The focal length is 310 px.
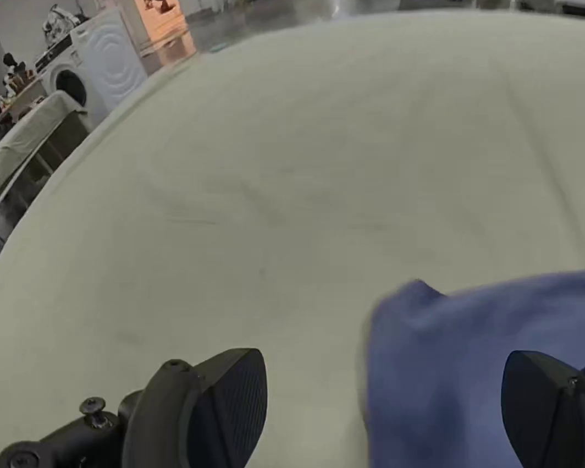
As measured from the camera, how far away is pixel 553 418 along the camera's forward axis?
0.050 metres

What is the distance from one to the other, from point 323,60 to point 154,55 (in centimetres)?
539.1

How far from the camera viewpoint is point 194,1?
549.3 cm

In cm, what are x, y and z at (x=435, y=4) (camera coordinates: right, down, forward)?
(123.2, -225.1, 225.6)

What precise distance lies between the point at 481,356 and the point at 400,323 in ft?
0.156

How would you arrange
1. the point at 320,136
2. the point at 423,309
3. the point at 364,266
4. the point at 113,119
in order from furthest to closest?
the point at 113,119 → the point at 320,136 → the point at 364,266 → the point at 423,309

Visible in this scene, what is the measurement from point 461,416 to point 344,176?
0.645 feet

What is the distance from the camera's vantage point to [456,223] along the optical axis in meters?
0.187

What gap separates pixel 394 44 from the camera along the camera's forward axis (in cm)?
44.0

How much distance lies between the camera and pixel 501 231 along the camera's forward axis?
0.170 m

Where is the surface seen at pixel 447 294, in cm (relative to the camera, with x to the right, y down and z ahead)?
(8.6, 3.6, 16.0)

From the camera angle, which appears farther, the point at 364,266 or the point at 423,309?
the point at 364,266

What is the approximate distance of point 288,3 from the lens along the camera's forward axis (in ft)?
13.625

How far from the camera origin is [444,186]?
211 millimetres

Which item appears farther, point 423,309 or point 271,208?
point 271,208

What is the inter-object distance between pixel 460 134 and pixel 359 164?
0.322 ft

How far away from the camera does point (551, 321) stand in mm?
121

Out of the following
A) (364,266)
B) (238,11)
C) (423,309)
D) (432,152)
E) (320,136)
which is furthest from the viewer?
(238,11)

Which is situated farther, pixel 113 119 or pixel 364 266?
pixel 113 119

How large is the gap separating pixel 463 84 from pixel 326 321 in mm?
311

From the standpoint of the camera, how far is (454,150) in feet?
0.760

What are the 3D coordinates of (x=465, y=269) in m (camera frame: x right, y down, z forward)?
(0.102, 0.023, 0.165)

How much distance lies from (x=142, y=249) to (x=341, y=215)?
0.193 m
